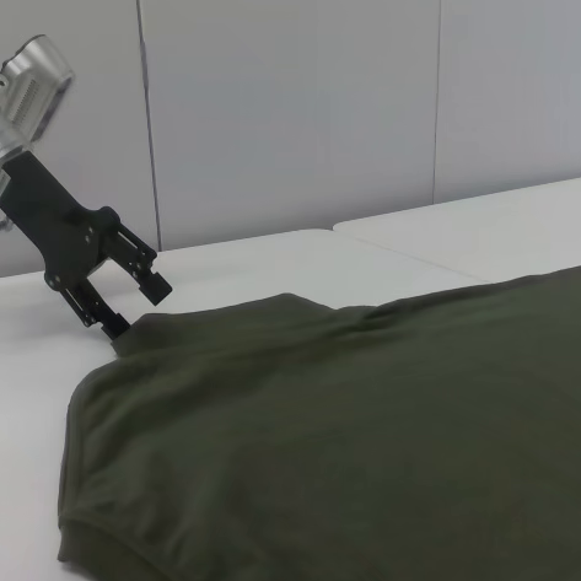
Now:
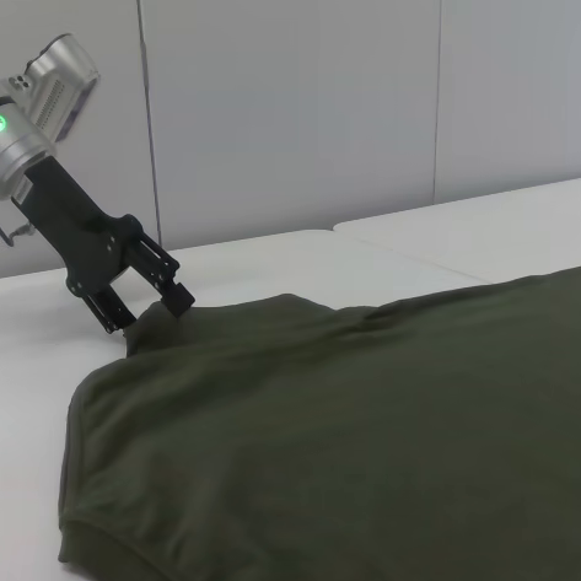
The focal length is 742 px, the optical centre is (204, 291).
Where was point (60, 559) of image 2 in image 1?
[60, 558]
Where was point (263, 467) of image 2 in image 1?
[262, 466]
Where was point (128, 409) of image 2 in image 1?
[127, 409]
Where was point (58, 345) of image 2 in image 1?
[57, 345]
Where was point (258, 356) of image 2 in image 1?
[258, 356]
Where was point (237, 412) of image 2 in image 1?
[237, 411]
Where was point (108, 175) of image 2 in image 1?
[108, 175]
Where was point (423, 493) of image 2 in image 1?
[422, 491]
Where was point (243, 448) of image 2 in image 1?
[243, 448]
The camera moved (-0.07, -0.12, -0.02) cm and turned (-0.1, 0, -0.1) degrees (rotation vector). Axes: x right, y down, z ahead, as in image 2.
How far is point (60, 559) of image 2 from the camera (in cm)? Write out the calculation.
Same point in image 1: (60, 558)
Lens distortion: small
Without the rotation = (60, 558) rotated by (0.1, 0, 0.1) degrees = (60, 556)
Disparity in y = 556 - 559 = -3 px, too small to triangulate
Depth by eye ~ 32.4 cm
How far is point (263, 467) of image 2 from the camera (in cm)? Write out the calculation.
Same point in image 1: (262, 466)
Lens distortion: small
Without the rotation = (262, 466) rotated by (0.1, 0, 0.1) degrees = (262, 465)
Disparity in y = 465 - 467 = -2 px, too small to triangulate
Depth by eye ~ 38.0 cm
